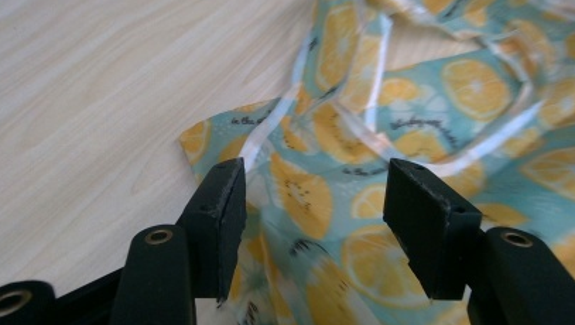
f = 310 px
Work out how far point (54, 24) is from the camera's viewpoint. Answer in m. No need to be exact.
0.22m.
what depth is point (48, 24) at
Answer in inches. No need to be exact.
8in.
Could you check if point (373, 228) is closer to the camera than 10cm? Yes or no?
No.
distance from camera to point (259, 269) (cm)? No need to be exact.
16cm.
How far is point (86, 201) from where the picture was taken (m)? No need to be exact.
0.17m.
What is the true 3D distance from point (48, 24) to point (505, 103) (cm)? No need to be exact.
33cm.
